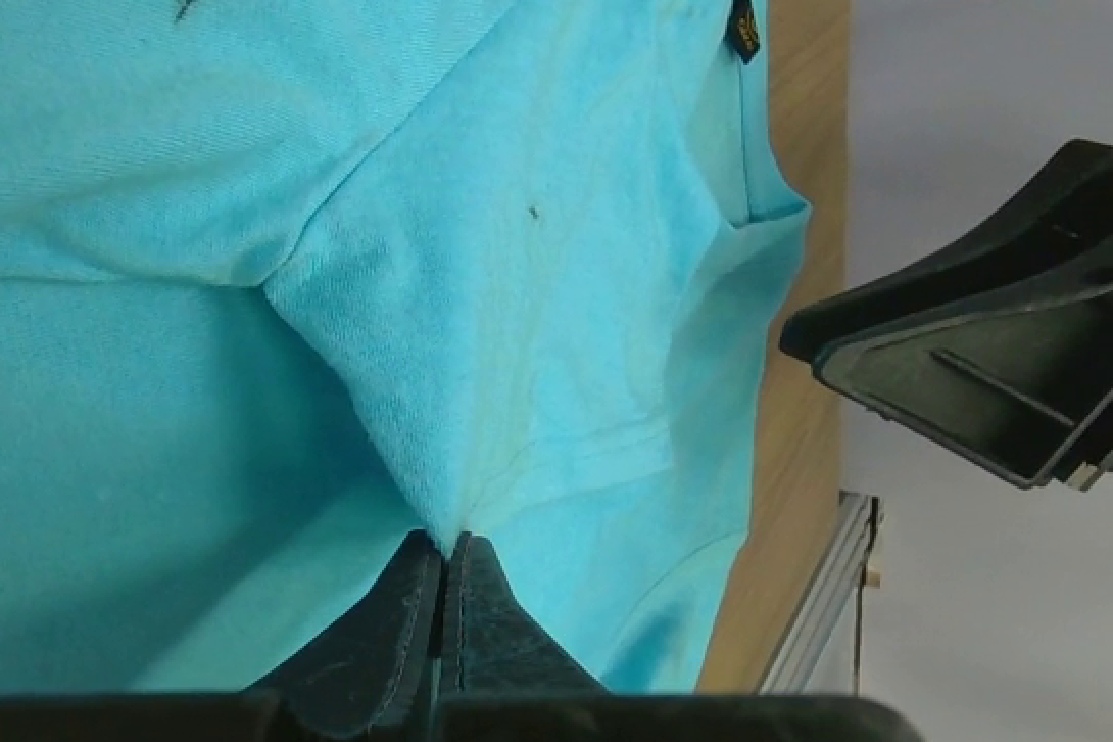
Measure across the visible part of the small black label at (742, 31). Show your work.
Physical size ≈ 2.0 cm
Endpoints: (735, 1), (749, 61)
Apparent size = sqrt((749 - 735)^2 + (61 - 1)^2) = 62 px
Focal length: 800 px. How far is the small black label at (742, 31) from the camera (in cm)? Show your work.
Depth = focal length * physical size / apparent size = 800 * 2.0 / 62 = 25.8 cm
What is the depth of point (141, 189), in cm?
11.3
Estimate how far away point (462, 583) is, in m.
0.112
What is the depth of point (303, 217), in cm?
13.5
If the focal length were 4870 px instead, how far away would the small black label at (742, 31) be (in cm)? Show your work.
Depth = focal length * physical size / apparent size = 4870 * 2.0 / 62 = 157.1 cm
